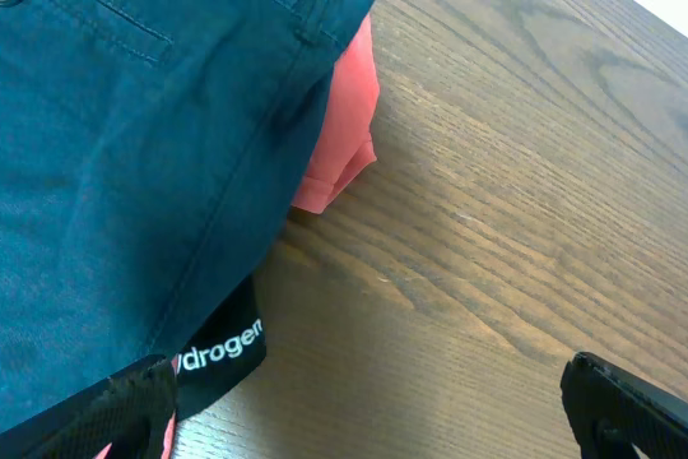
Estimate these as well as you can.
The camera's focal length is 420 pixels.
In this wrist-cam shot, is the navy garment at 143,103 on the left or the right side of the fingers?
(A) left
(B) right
A
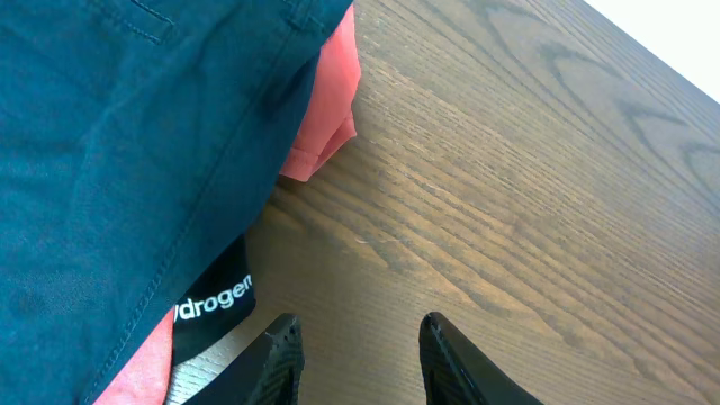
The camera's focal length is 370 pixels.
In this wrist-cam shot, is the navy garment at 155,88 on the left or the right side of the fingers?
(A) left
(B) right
A
